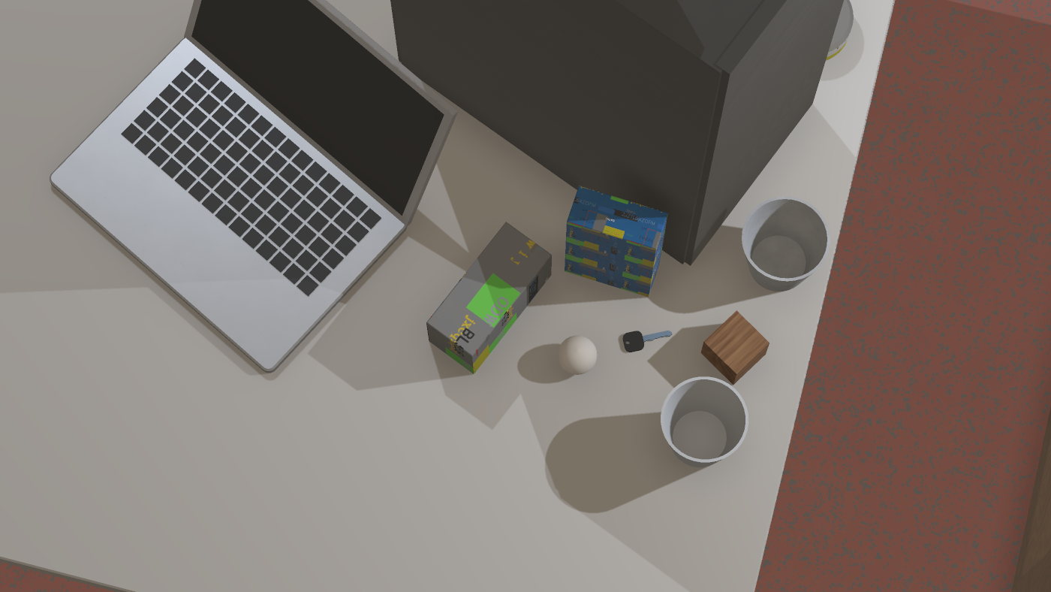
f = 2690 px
Relative to the camera, the cup at x=704, y=421 sits at a depth of 8.9 feet.
The distance between the lens and the cube at x=735, y=347 is 8.8 feet.
The straight-line distance between the cup at x=704, y=421 and the cube at x=735, y=347 is 0.3 feet.
